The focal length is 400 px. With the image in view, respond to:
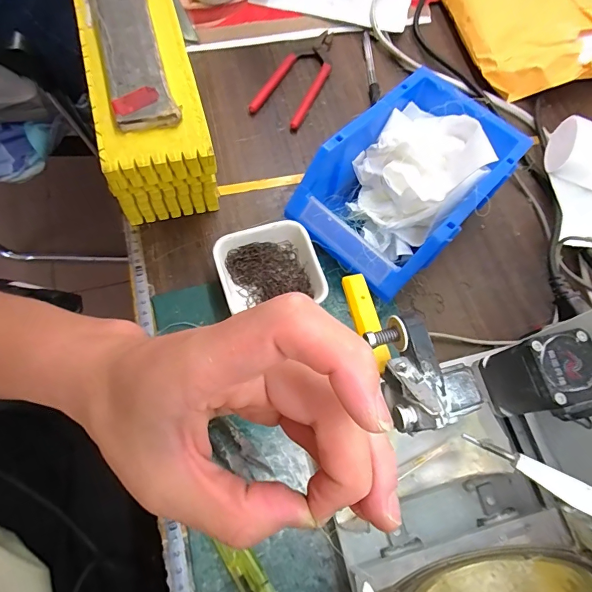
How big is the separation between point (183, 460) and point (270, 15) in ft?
1.703

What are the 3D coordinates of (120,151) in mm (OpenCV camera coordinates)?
(-130, -107, 295)

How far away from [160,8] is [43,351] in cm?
30.7

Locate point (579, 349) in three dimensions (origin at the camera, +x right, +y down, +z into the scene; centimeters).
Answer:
(16.9, 3.2, 23.8)

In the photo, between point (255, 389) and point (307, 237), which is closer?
point (255, 389)

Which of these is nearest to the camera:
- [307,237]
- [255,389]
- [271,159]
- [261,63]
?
[255,389]

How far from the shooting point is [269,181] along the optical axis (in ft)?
1.310

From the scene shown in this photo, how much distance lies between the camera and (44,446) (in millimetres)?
377

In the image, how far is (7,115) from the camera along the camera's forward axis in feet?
1.989

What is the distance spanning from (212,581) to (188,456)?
17.9 centimetres

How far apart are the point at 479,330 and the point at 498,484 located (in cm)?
12.8

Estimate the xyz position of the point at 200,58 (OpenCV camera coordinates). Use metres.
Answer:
(-0.107, -0.267, 0.450)

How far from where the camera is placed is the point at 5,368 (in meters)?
0.212

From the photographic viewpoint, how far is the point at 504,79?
1.490ft

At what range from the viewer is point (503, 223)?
40.2cm

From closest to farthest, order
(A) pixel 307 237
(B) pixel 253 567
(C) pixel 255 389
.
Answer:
(C) pixel 255 389 < (B) pixel 253 567 < (A) pixel 307 237

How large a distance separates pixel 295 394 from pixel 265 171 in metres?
0.307

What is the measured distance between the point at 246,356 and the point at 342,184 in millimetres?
285

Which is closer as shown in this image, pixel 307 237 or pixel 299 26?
pixel 307 237

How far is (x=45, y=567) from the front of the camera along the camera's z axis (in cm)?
32.6

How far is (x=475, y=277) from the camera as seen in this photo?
0.379 metres

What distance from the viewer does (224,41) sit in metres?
0.464

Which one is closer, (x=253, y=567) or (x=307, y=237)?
(x=253, y=567)
